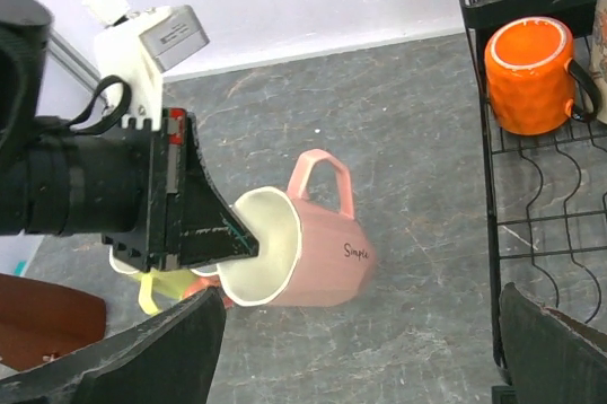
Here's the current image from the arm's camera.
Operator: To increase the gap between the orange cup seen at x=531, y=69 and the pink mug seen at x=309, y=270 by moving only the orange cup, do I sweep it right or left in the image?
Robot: right
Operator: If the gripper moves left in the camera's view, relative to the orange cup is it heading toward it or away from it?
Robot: away from it
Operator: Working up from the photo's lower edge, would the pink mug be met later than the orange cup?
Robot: no
